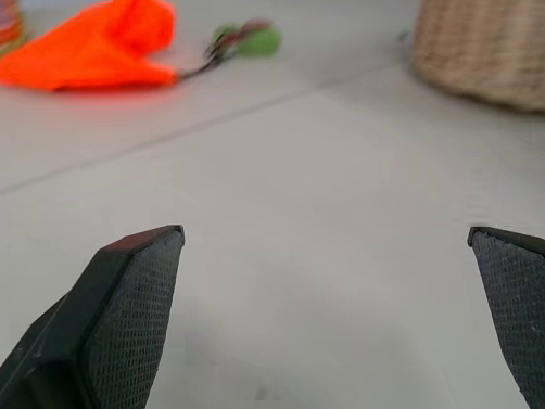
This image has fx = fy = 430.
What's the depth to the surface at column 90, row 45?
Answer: The camera is 34 cm from the surface at column 90, row 45.
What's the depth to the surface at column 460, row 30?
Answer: The camera is 35 cm from the surface at column 460, row 30.
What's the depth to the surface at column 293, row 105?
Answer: The camera is 35 cm from the surface at column 293, row 105.
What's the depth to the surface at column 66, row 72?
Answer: The camera is 35 cm from the surface at column 66, row 72.
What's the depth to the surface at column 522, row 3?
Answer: The camera is 32 cm from the surface at column 522, row 3.
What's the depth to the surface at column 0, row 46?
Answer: The camera is 40 cm from the surface at column 0, row 46.
